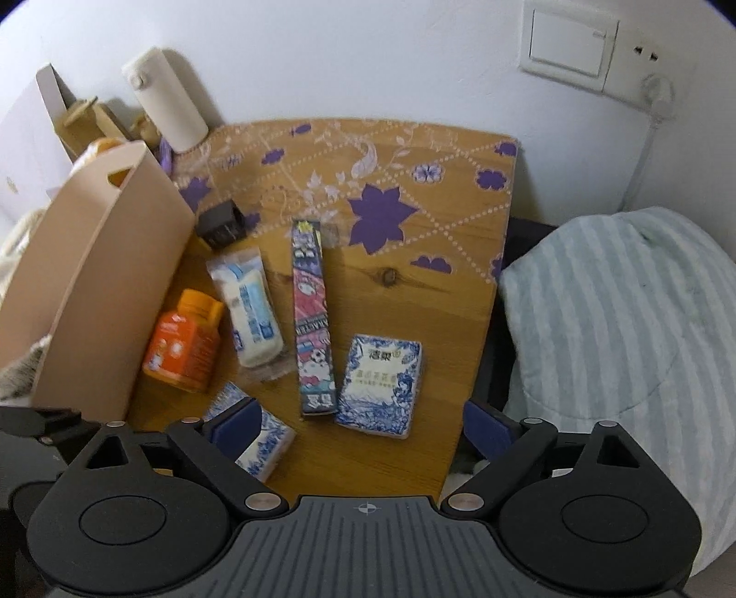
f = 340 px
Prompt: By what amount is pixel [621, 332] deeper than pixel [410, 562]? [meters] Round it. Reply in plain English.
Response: Around 0.15 meters deeper.

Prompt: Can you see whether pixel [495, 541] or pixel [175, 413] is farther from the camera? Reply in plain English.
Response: Pixel [175, 413] is further away.

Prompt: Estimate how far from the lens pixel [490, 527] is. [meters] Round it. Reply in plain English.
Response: About 0.05 meters from the camera.

